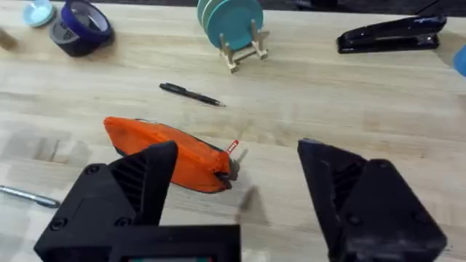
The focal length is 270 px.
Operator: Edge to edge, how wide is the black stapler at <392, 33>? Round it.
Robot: 2 inches
